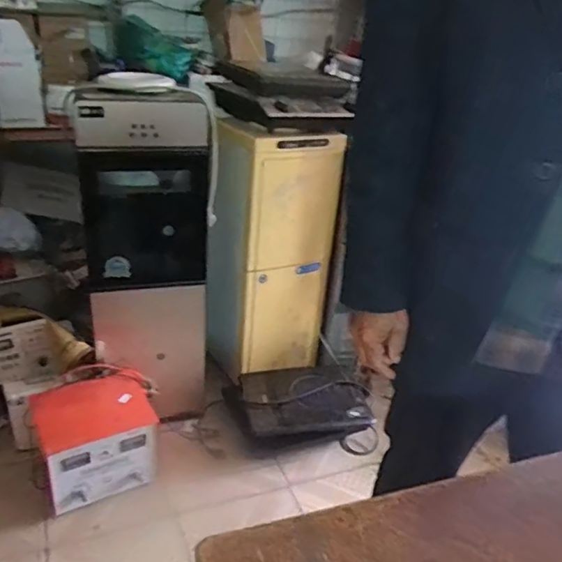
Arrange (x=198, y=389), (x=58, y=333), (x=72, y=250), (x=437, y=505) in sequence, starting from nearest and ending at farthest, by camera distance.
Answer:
(x=437, y=505)
(x=58, y=333)
(x=198, y=389)
(x=72, y=250)

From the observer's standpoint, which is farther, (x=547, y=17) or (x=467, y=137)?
(x=467, y=137)

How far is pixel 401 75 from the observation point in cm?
68.2

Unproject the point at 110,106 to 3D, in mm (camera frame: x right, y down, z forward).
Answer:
(-350, -359, 1143)

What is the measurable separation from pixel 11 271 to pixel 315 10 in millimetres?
1353

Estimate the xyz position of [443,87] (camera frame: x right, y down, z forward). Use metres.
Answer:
(0.193, -0.231, 0.663)

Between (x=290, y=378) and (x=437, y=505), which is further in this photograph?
(x=290, y=378)

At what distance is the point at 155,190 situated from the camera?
131.9 cm

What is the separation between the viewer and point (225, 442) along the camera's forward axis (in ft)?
5.31

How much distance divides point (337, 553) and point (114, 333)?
114.2 cm

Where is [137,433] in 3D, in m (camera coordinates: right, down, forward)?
(-0.350, 0.370, 1.352)

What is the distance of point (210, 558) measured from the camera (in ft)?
1.34

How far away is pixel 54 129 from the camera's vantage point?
56.18 inches

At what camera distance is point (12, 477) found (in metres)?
1.40

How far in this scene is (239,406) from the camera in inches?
65.44

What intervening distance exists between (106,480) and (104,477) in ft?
0.05

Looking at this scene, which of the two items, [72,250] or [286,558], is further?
[72,250]

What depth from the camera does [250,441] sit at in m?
1.63

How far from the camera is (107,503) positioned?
1417 mm

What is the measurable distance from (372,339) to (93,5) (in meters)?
1.25

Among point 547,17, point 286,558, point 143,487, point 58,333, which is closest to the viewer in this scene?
point 286,558

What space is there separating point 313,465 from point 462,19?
1257 millimetres

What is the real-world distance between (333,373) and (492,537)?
1371 mm
